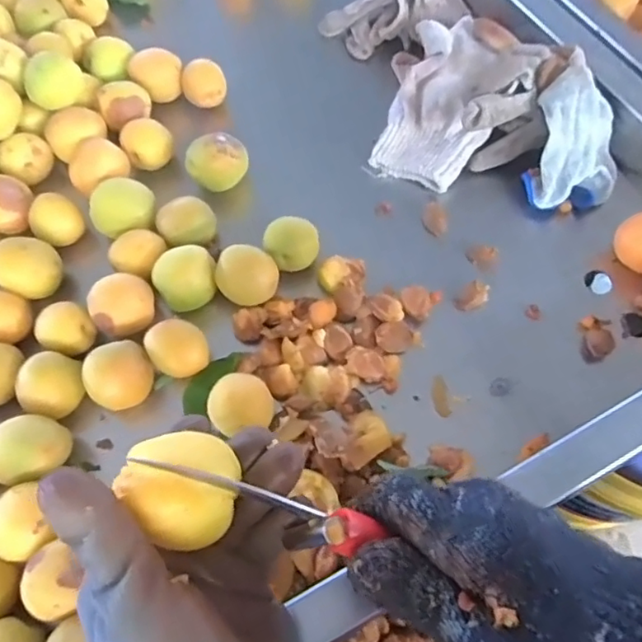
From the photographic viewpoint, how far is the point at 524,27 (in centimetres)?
49.6

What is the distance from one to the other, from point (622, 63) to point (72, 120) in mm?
435

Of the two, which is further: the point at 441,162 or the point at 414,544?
the point at 441,162

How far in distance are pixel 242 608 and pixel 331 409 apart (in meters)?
0.168

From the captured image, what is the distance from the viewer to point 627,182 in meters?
0.470

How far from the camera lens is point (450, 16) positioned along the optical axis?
1.799ft

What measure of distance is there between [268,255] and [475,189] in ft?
0.624

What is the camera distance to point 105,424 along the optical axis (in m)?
0.384

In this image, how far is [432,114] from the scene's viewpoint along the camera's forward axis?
0.470 metres

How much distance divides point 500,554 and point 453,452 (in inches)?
6.63

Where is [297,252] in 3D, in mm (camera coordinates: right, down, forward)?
(-17, -49, 411)

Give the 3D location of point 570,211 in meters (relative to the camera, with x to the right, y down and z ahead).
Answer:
(0.195, -0.086, 0.454)

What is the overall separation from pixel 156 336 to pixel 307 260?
11.9 cm

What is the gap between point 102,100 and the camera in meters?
0.471

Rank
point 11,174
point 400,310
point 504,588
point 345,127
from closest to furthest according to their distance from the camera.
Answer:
point 504,588 < point 400,310 < point 11,174 < point 345,127

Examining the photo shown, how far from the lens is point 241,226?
492 mm

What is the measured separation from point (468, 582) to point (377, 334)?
211mm

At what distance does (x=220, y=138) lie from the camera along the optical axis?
443mm

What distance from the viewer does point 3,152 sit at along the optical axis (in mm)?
444

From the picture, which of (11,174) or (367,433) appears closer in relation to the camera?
(367,433)

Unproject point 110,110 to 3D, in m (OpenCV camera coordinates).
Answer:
(-0.172, -0.172, 0.472)

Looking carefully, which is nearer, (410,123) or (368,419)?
(368,419)

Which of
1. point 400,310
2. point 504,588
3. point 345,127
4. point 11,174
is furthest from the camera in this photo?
point 345,127
